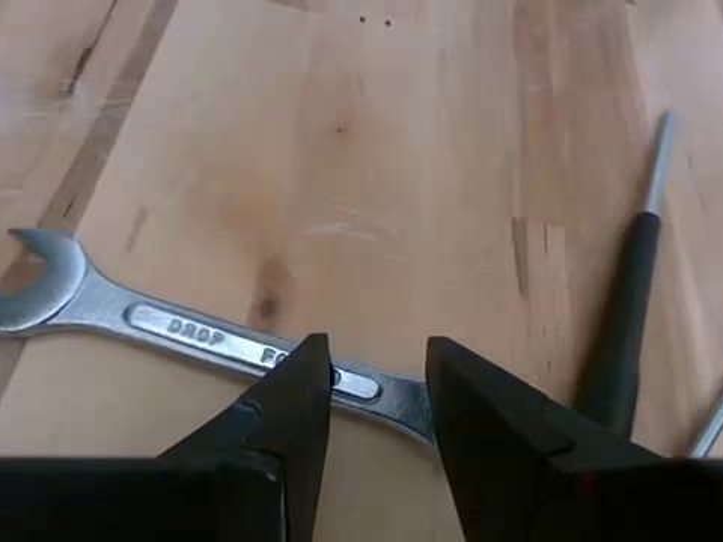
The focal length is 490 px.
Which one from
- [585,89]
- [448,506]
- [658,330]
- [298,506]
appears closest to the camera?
[298,506]

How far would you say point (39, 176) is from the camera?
99mm

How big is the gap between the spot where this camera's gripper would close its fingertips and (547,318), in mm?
37

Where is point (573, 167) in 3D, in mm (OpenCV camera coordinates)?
(54, -27, 128)

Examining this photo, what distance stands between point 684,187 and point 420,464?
0.339 ft

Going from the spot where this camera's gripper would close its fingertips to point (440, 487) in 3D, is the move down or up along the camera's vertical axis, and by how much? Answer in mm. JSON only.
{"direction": "down", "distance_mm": 20}

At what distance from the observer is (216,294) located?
9.8 centimetres

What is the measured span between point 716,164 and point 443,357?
105 mm

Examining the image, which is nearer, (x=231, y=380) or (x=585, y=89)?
(x=231, y=380)

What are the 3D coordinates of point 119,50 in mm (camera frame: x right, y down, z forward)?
(-58, -53, 114)

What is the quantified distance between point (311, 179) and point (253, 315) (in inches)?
1.36

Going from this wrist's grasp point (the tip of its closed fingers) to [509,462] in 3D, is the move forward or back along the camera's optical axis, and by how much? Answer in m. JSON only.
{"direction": "back", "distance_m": 0.041}

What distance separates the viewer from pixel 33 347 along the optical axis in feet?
0.287

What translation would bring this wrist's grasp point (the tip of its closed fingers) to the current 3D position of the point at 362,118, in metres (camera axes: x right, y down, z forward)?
(-0.005, -0.058, 0.011)

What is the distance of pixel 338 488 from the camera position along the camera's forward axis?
8.9cm

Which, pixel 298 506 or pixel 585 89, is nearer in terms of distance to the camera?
pixel 298 506

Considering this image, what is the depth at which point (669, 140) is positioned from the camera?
0.138 metres

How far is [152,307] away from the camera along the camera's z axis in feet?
0.304

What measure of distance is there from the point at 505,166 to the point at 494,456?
0.075 metres

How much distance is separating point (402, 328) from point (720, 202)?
97 millimetres

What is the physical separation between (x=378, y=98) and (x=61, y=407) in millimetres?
98

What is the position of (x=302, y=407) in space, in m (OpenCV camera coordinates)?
(-0.009, 0.020, 0.071)

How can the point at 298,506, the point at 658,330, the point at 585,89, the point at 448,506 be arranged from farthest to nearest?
the point at 585,89 → the point at 658,330 → the point at 448,506 → the point at 298,506

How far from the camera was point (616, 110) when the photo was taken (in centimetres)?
13.9

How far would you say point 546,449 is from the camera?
61 millimetres

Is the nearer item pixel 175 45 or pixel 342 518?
pixel 342 518

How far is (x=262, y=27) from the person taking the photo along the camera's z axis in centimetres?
12.3
